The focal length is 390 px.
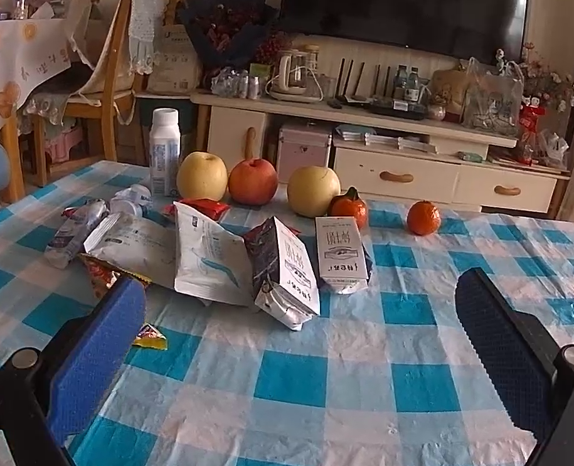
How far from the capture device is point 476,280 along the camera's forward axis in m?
0.10

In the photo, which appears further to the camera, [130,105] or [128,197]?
[130,105]

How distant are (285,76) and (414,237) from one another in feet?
3.81

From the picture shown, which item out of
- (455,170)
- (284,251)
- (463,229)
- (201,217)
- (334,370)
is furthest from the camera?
(455,170)

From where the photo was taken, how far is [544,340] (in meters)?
0.07

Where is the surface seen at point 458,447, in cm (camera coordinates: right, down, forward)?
(12.4, 16.8, 23.8)

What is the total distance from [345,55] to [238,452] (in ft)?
5.84

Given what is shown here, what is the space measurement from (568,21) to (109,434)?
2.33 metres

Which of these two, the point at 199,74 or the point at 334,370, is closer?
the point at 334,370

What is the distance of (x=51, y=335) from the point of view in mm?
293

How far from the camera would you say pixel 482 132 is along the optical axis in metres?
1.49

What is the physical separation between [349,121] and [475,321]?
1.53m

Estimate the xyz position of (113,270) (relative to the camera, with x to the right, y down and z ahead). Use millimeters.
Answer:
(-151, 37, 313)

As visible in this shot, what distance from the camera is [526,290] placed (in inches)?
16.87

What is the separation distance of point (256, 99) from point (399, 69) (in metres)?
0.70

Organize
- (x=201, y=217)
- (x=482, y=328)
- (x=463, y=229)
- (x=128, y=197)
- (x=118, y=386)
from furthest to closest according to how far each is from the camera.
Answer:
(x=463, y=229) > (x=128, y=197) > (x=201, y=217) > (x=118, y=386) > (x=482, y=328)

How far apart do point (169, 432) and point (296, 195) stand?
1.312ft

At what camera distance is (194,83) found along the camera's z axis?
1649mm

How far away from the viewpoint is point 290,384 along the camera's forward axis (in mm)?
297

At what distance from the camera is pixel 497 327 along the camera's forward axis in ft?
0.28

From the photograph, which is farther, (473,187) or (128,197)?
(473,187)

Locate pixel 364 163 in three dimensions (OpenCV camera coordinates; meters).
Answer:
(0.327, -0.288, 1.573)

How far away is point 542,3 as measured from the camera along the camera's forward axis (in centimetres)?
139.0
